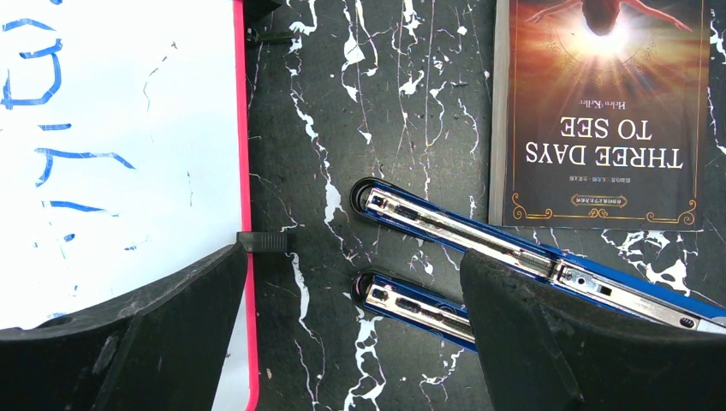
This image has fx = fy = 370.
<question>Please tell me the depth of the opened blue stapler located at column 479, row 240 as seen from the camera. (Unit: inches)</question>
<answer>9.4 inches.</answer>
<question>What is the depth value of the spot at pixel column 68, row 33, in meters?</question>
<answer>0.176 meters.</answer>
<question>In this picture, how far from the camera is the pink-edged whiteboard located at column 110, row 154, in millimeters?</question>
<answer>187 millimeters.</answer>
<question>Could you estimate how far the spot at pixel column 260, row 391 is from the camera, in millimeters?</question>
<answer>270 millimeters.</answer>
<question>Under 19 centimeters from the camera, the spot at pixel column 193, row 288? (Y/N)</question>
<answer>Y.</answer>
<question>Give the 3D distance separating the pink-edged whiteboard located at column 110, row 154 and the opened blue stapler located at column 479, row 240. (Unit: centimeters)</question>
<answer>21.7 centimeters.</answer>
